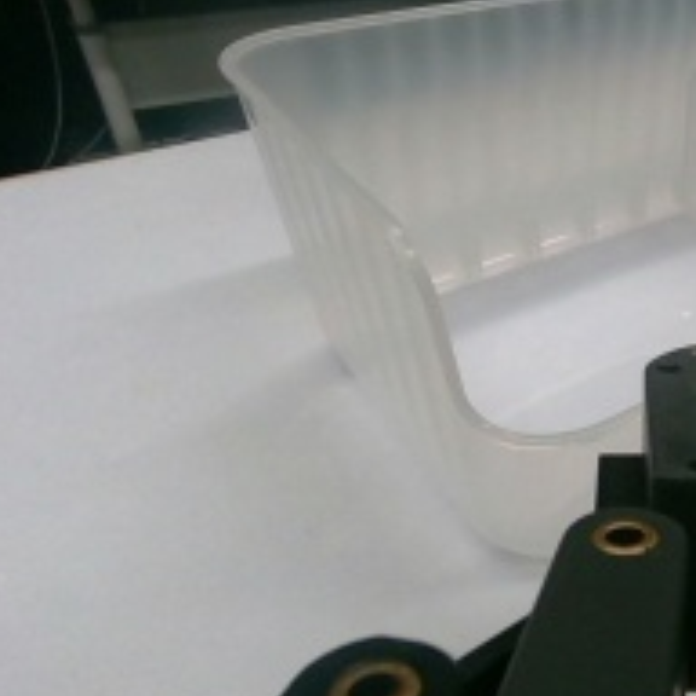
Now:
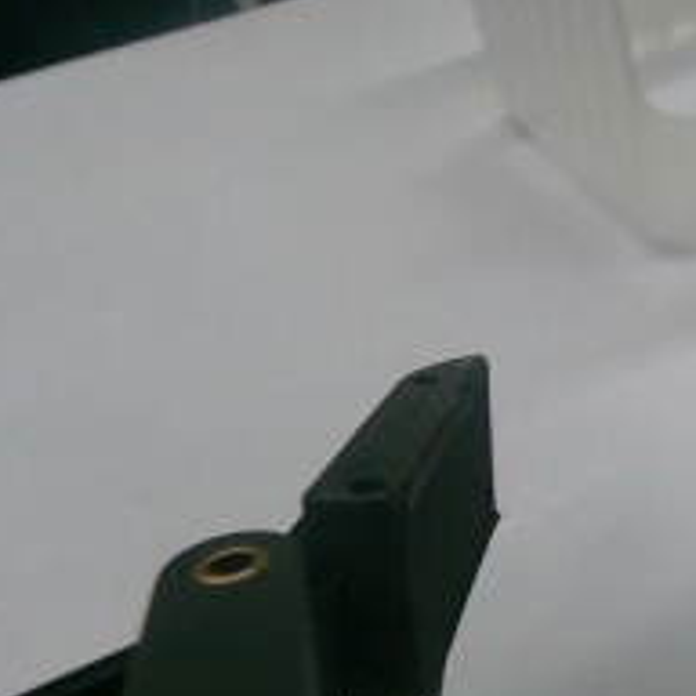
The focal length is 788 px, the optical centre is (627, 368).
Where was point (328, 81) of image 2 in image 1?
[116, 278]
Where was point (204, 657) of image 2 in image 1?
on the gripper
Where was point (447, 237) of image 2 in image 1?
[222, 525]
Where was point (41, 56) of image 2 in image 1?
out of view
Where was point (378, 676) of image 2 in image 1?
on the gripper
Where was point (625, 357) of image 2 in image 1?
out of view
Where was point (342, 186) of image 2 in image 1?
[95, 437]
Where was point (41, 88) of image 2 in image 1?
out of view
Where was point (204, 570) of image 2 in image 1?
on the gripper
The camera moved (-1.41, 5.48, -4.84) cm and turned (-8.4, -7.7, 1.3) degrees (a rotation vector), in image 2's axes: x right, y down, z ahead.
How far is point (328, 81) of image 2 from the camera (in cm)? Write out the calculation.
Same point in image 1: (116, 278)
Lens distortion: small
Without the rotation = (116, 278) rotated by (8.4, 7.7, -1.3) degrees = (242, 179)
Disparity in y = 179 − 81 = 98 px
Pixels from centre = 179 − 368 = -189 px
Depth = (focal length × move down − pixels from centre × move ahead) ÷ disparity = (788 × 5.48 − (-189) × (-4.84)) ÷ 98 = (4318.24 − 914.76) ÷ 98 = 3403.48 ÷ 98 = 34.7 cm
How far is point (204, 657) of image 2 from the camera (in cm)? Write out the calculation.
Same point in image 1: it moves with the camera, so can't triangulate
Depth by eye ≈ 5.6 cm
